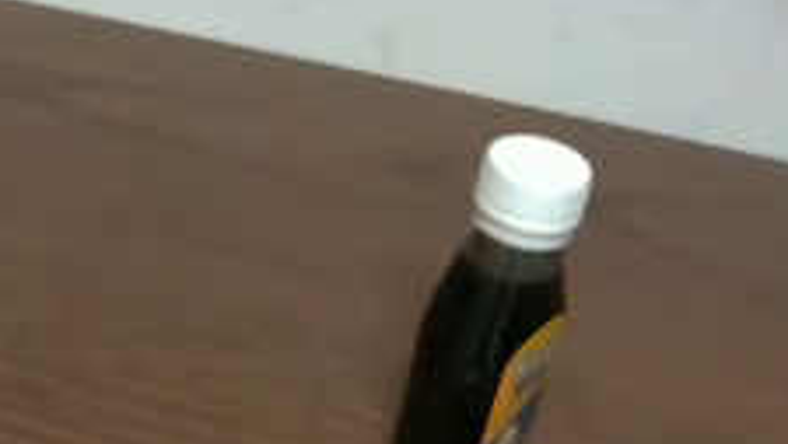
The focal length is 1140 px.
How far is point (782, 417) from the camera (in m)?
0.41
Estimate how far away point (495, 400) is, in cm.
32.8
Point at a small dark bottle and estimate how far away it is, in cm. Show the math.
Location: (492, 323)
Edge pixels: (431, 303), (555, 341)
Size in pixels = √((555 - 431)² + (341 - 303)²) = 130 px
Actual size ≈ 3.7 cm
Depth = focal length · actual size / size in pixels = 1140 · 3.7 / 130 = 32.4 cm
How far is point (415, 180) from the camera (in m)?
0.53
